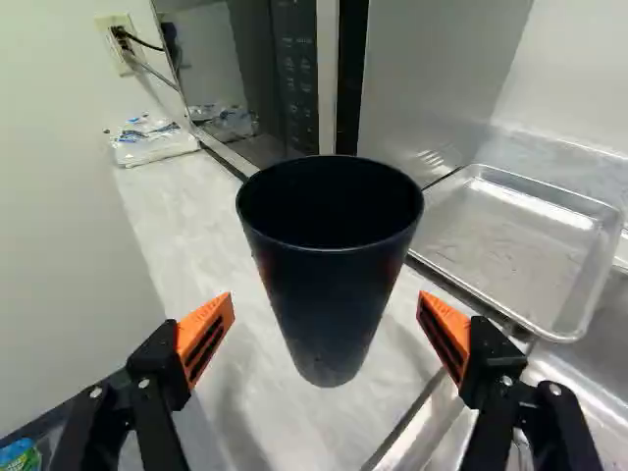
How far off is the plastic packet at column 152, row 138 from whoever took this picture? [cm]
54.8 centimetres
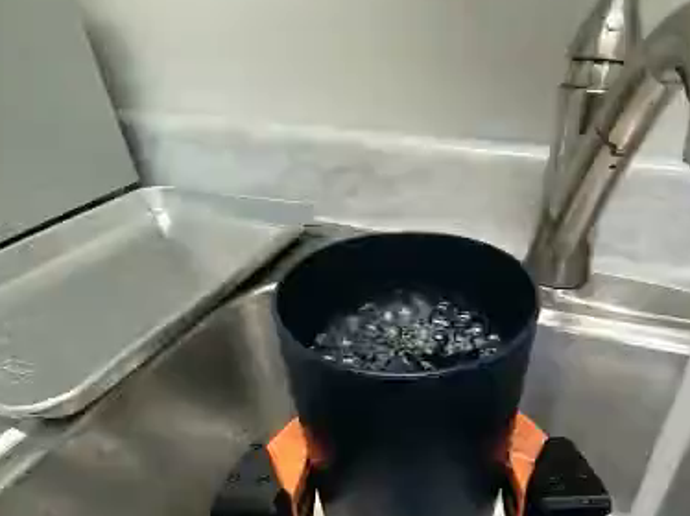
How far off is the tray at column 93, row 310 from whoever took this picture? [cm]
38.9 centimetres
